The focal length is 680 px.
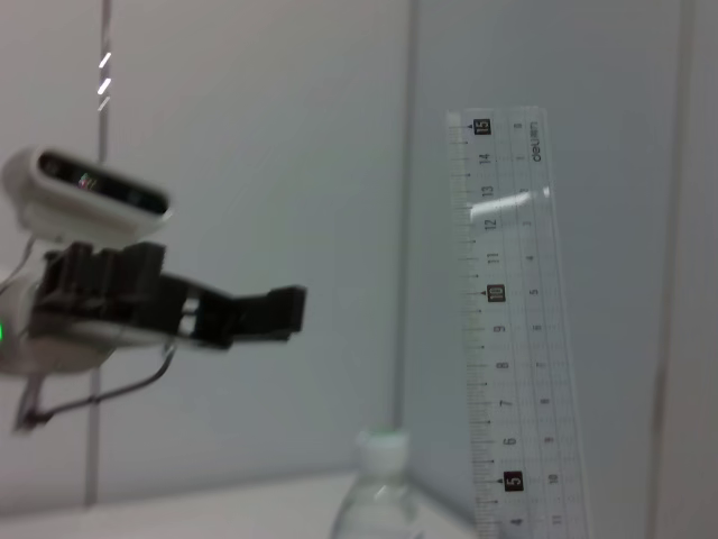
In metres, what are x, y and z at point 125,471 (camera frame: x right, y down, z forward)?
(-0.275, 0.228, 0.781)

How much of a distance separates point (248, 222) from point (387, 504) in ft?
1.61

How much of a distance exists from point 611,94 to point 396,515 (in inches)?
16.54

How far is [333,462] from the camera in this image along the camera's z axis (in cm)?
89.2

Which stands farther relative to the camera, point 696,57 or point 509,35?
point 509,35

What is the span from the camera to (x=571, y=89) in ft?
2.16

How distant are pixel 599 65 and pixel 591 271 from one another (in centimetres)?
18.8

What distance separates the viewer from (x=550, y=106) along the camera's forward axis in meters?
0.68

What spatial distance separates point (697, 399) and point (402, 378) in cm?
45.5

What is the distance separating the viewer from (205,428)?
0.82 meters

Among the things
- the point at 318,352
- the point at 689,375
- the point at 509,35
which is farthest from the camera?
the point at 318,352

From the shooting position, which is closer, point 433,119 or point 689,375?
point 689,375

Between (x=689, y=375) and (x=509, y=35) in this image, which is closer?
(x=689, y=375)

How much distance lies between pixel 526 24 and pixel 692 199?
28.9cm

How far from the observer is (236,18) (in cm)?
80.2

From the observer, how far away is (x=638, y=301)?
0.57m

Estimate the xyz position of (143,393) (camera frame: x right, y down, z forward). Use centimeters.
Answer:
(-25.6, 14.0, 78.4)

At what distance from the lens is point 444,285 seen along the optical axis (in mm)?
835

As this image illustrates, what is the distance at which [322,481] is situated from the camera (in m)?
0.82

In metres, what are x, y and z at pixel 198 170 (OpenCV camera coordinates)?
(-0.197, -0.118, 0.796)

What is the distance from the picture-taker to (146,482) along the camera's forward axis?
790mm

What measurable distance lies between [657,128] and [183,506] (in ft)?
1.95

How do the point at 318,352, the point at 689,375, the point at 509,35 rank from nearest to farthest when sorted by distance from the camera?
the point at 689,375
the point at 509,35
the point at 318,352
